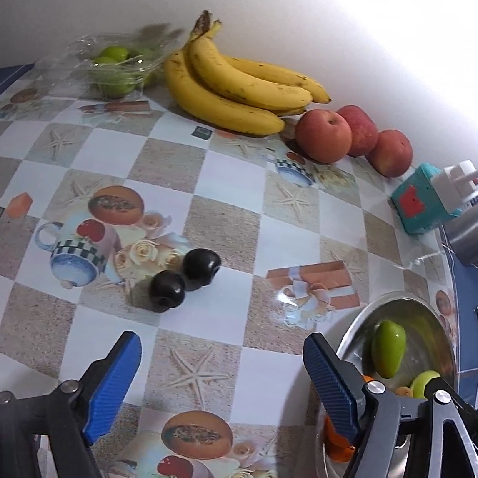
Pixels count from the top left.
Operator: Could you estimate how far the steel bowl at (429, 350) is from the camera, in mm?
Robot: About 222mm
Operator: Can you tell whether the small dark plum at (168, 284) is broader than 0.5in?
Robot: Yep
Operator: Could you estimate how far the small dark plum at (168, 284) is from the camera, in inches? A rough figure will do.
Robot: About 7in
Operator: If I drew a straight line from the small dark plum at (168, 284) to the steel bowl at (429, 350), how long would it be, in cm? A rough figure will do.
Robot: About 31cm
